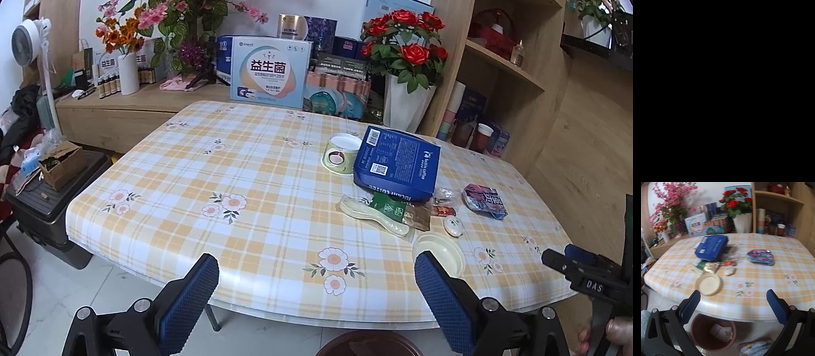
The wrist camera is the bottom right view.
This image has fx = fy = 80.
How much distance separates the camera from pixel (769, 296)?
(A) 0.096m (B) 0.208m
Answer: A
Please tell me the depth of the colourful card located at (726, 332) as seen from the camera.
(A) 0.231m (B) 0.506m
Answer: B
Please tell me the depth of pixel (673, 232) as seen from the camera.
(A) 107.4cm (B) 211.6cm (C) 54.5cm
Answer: A
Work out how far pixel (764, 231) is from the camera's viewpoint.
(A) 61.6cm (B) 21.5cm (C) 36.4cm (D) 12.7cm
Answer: A
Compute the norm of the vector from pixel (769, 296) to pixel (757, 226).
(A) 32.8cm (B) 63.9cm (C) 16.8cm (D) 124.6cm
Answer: B
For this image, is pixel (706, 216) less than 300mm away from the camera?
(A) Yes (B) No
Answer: B
